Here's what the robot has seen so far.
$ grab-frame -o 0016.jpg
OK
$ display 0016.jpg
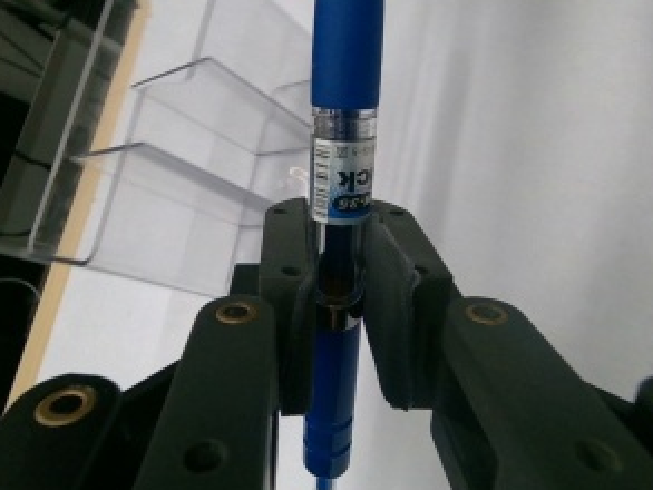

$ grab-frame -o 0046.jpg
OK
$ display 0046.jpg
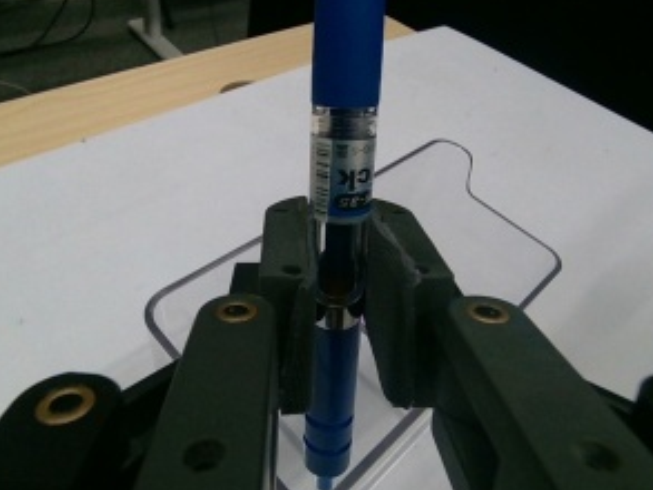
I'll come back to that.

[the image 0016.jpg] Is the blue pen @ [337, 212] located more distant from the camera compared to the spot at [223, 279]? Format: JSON {"estimate": false}
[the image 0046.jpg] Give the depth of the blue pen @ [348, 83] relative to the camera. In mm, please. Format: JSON {"estimate_mm": 79}
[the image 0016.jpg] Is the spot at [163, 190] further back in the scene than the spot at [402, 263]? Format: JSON {"estimate": true}
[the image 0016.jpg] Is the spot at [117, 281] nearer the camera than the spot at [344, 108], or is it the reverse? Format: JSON {"estimate": "spot at [344, 108]"}
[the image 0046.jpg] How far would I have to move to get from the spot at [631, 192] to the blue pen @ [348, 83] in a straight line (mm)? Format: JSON {"estimate_mm": 359}
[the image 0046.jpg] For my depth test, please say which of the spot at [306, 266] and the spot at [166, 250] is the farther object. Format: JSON {"estimate": "spot at [166, 250]"}
